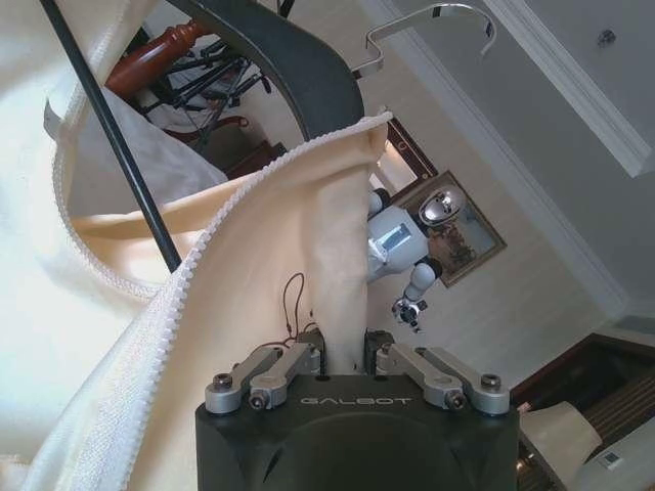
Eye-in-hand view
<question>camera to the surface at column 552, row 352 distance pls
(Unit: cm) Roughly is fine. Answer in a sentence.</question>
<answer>The distance between the lens and the surface at column 552, row 352 is 323 centimeters.</answer>
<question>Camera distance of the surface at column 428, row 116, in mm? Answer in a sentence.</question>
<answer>Along the camera's viewing axis, the surface at column 428, row 116 is 3475 millimeters out.</answer>
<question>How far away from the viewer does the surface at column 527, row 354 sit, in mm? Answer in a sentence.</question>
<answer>In this image, the depth of the surface at column 527, row 354 is roughly 3246 millimeters.</answer>
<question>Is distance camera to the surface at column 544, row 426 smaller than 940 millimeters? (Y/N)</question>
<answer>N.</answer>
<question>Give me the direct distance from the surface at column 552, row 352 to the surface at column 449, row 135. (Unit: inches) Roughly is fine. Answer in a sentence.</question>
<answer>Taking depth into account, the surface at column 552, row 352 and the surface at column 449, row 135 are 78 inches apart.</answer>
